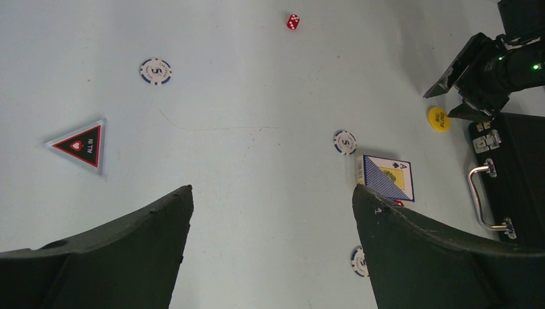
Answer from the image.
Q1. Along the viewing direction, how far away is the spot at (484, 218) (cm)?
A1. 48.8 centimeters.

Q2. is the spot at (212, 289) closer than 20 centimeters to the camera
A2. No.

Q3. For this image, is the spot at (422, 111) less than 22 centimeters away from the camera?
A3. No.

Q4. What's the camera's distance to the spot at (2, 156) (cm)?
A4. 29.6 centimeters.

